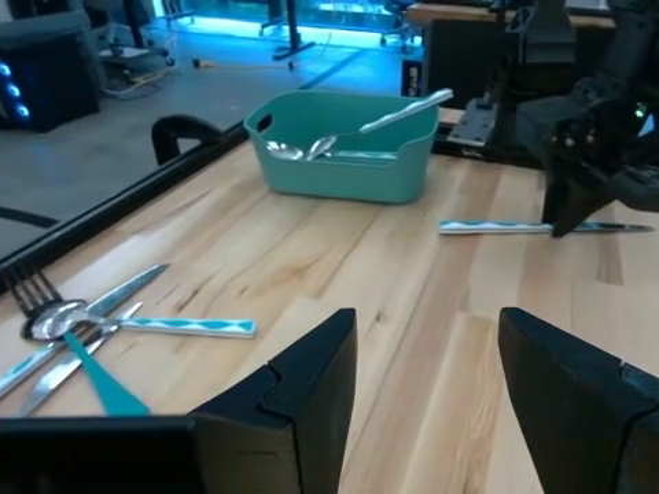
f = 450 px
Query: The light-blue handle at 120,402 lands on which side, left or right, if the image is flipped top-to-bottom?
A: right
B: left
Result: B
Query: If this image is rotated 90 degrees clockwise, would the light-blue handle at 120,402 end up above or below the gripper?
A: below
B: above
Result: B
